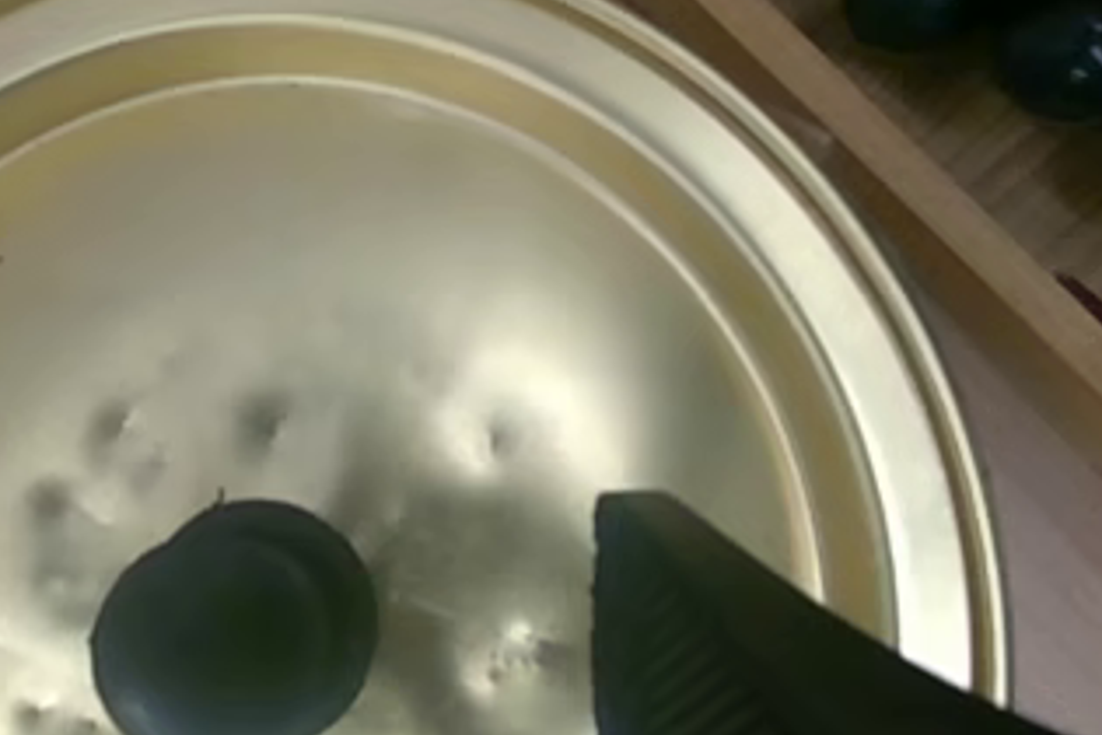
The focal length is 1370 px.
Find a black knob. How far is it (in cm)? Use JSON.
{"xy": [236, 631], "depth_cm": 13.5}
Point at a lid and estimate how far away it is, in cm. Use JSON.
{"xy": [383, 309], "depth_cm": 16.7}
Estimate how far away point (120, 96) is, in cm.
17.7
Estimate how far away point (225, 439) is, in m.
0.164
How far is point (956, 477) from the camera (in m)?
0.156
